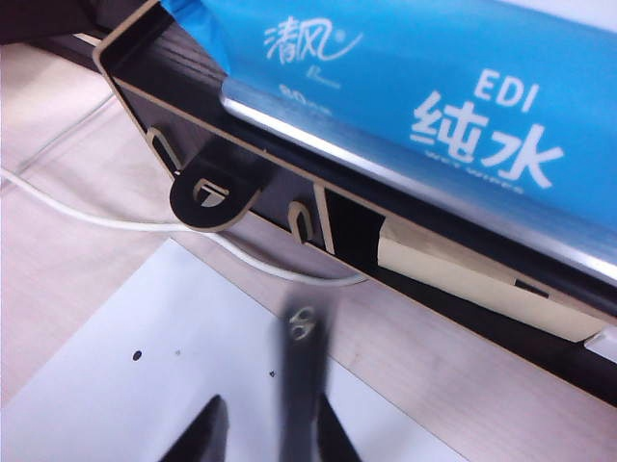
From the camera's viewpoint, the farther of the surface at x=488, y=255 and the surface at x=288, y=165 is the surface at x=288, y=165.
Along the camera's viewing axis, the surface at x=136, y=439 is 22 cm out.
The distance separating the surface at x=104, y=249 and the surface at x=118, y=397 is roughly 9 cm.
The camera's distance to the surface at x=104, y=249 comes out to 27 cm.
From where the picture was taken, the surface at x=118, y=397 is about 23 cm away.
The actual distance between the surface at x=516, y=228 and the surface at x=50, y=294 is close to 26 cm.
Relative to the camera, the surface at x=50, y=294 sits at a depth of 26 cm.
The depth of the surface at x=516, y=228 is 13 cm.
